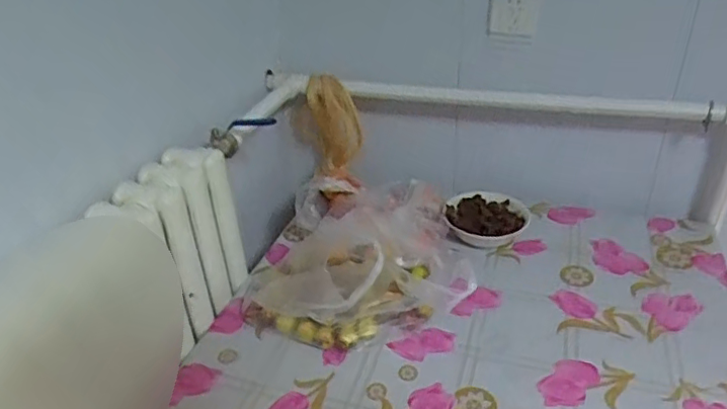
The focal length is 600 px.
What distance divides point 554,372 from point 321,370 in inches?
12.95

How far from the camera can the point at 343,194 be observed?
1154mm

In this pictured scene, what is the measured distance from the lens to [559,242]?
42.66 inches

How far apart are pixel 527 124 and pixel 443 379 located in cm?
59.5

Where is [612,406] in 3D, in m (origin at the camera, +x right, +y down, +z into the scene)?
(0.328, 0.267, 0.786)

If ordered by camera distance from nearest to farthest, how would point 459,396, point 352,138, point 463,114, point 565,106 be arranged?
point 459,396, point 565,106, point 463,114, point 352,138

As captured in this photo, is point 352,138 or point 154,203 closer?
point 154,203

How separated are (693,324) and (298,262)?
24.26 inches

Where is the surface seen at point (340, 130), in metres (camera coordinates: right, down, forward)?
(-0.051, -0.167, 1.337)

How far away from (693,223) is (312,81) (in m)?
0.81

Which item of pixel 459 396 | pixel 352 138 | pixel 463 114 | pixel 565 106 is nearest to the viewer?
pixel 459 396

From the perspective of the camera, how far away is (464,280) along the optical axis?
1004 millimetres

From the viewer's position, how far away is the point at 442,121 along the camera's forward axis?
131.7cm

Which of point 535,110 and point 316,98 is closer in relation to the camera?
point 535,110

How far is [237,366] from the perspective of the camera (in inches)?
34.57

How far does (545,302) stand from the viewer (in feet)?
3.11

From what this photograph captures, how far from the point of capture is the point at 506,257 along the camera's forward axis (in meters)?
1.05

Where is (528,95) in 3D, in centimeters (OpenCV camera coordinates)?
(31.2, -20.6, 112.9)

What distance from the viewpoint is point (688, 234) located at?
3.563ft

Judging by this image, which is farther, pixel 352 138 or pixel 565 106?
pixel 352 138

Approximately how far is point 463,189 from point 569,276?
779mm

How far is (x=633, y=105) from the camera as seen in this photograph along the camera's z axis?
112.8cm

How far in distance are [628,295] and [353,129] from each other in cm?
65.6
